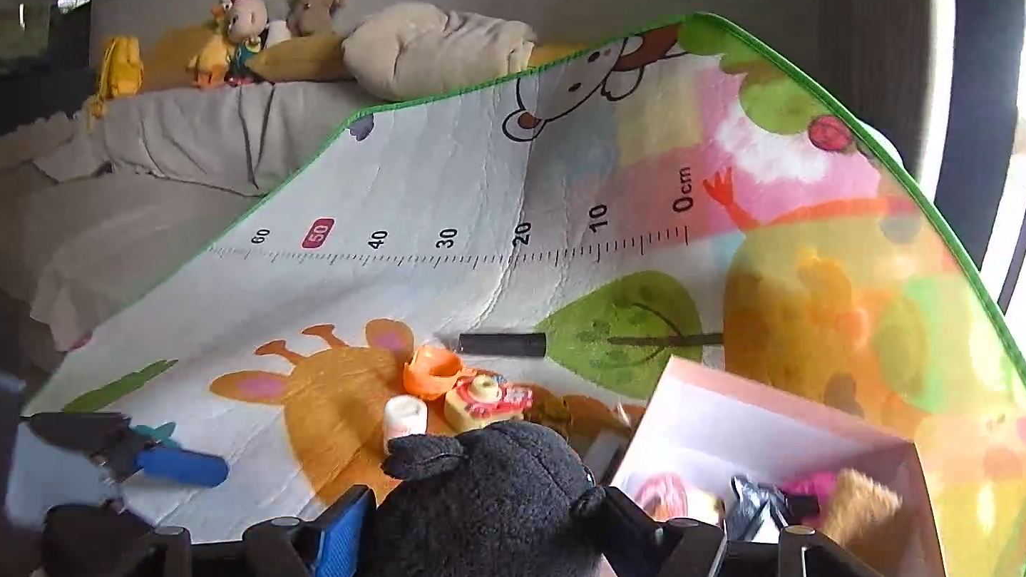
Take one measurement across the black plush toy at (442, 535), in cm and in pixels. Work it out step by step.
Physical span: about 5.1 cm
Edge pixels: (362, 540), (583, 529)
Span in pixels = sqrt((583 - 362)^2 + (540 - 529)^2) = 221 px
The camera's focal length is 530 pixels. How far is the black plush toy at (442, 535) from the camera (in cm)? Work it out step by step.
Distance = focal length * physical span / span in pixels = 530 * 5.1 / 221 = 12.2 cm
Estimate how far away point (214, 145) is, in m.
1.28
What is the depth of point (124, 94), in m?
1.41
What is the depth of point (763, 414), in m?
0.33
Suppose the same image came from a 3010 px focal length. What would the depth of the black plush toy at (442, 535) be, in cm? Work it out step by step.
Distance = focal length * physical span / span in pixels = 3010 * 5.1 / 221 = 69.5 cm
